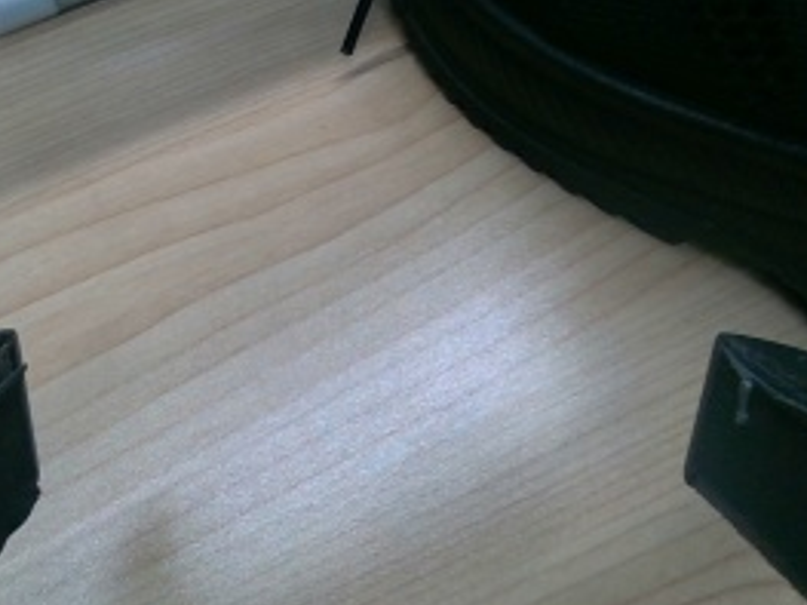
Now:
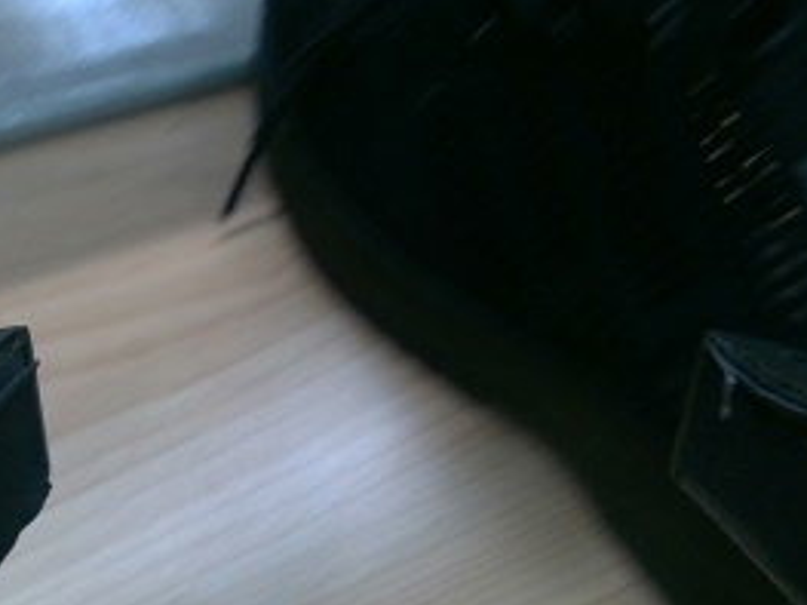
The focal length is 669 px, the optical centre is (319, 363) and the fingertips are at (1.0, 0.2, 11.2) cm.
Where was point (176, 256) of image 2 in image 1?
[296, 100]
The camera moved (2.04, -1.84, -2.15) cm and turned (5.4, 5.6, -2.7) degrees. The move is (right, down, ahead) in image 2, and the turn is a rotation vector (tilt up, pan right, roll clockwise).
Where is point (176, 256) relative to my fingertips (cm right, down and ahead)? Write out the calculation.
Same point in image 1: (296, 100)
Lens distortion: small
With the camera's turn undone = (296, 100) rotated by (-5.4, -5.6, 2.7) degrees = (243, 167)
Parallax in y = 167 − 256 = -89 px
Pixels from centre = 167 − 363 = -196 px
Depth = (focal length × move down − pixels from centre × move ahead) ÷ parallax = (669 × (-1.84) − (-196) × (-2.15)) ÷ (-89) = (-1230.96 − 421.4) ÷ (-89) = -1652.36 ÷ (-89) = 18.6 cm
Right of the camera = (x − centre x) × depth ÷ focal length = (176 − 319) × 18.6 ÷ 669 = -4.0 cm
Down from the camera = (y − centre y) × depth ÷ focal length = (256 − 363) × 18.6 ÷ 669 = -3.0 cm
From the fingertips = (right, down, depth) − fingertips = (-4.0, -3.0, 18.6) − (1.0, 0.2, 11.2) = (-5.0, -3.2, 7.4) cm
Would closing now pinch that exact spot? no
